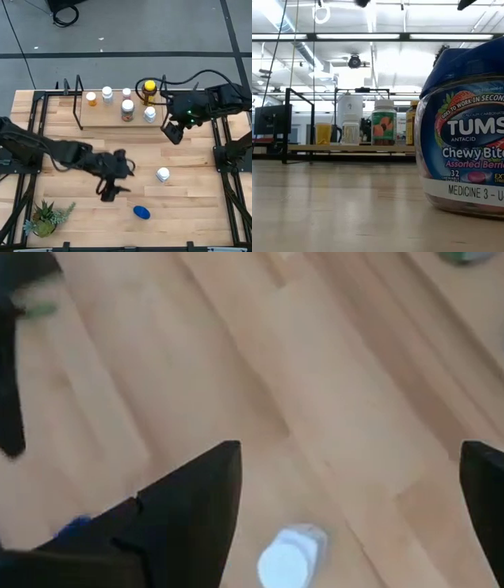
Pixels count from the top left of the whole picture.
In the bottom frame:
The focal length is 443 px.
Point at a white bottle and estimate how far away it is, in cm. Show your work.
Pixel: (289, 561)
Edge pixels: (267, 546), (315, 571)
Apparent size = √((315 - 267)² + (571 - 546)²) = 54 px
Actual size ≈ 4.1 cm
Distance = focal length × actual size / apparent size = 443 × 4.1 / 54 = 33.6 cm
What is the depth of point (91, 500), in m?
0.47
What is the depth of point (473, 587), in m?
0.38
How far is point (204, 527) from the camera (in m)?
0.08
